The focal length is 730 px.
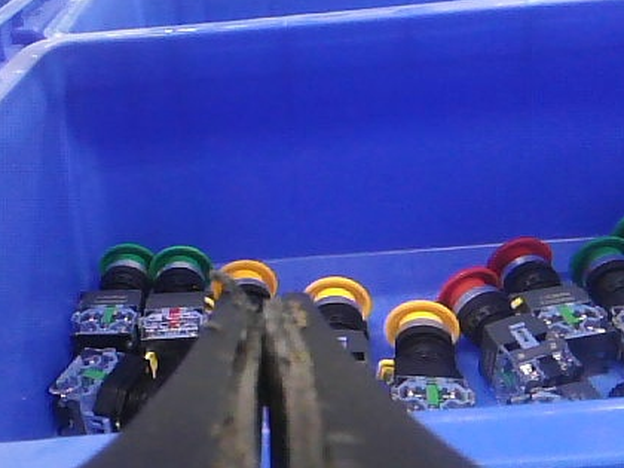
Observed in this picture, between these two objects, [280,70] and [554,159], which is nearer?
[280,70]

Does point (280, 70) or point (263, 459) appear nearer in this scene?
point (263, 459)

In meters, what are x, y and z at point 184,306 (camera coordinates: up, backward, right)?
(-0.039, -0.393, -0.069)

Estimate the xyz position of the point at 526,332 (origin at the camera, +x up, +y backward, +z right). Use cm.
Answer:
(-4.7, -36.6, 10.3)

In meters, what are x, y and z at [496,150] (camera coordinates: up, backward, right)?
(0.051, -0.450, 0.112)

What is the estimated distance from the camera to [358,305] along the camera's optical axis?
1.288 feet

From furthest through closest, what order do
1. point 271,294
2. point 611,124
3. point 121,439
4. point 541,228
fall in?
point 541,228 > point 611,124 > point 271,294 > point 121,439

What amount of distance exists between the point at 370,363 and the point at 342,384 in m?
0.28

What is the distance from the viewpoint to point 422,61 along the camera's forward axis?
417 millimetres

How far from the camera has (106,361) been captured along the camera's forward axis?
0.36m

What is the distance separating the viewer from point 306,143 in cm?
43.7

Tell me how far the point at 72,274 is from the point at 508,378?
9.23 inches

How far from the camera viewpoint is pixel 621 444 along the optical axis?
0.15 meters

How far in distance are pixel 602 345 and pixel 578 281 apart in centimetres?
6.4

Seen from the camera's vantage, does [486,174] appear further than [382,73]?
Yes

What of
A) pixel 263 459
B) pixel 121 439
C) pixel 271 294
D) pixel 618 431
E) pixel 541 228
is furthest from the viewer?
pixel 541 228

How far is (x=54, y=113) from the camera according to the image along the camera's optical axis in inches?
15.37

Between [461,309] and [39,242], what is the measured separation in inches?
8.57

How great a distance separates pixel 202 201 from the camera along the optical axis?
1.478 ft

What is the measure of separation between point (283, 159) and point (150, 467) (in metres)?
0.38

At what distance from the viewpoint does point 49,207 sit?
37.4cm

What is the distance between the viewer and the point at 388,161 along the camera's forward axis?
447mm
